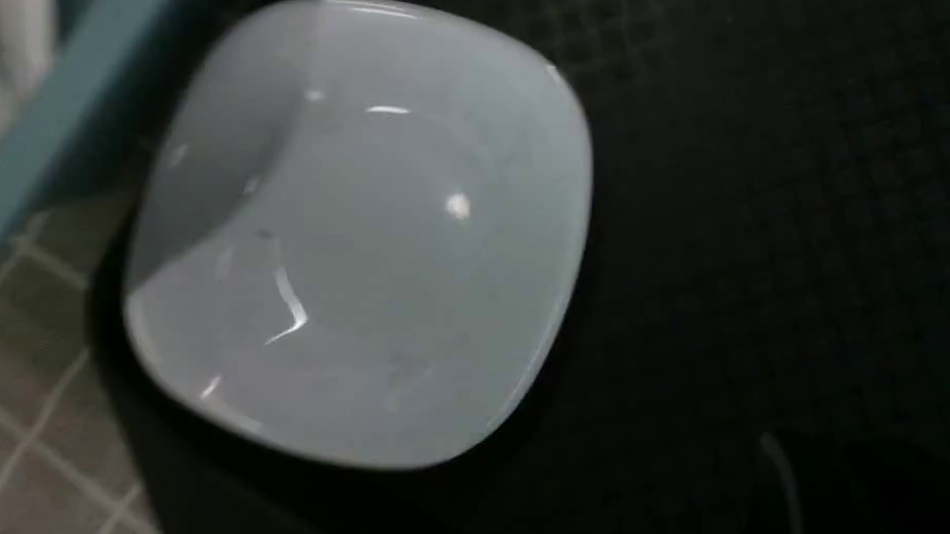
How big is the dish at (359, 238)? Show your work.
True span ≈ 13.8 cm
Edges: (290, 451), (433, 10)
Span in the image = √((433 - 290)² + (451 - 10)²) = 464 px
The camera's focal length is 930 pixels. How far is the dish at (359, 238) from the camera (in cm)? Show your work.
Depth = focal length · true span / span in the image = 930 · 13.8 / 464 = 27.7 cm
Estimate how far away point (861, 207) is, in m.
0.28
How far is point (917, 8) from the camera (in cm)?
28.5
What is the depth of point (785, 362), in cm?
27.5
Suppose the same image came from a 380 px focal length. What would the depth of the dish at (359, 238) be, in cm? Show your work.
Depth = focal length · true span / span in the image = 380 · 13.8 / 464 = 11.3 cm
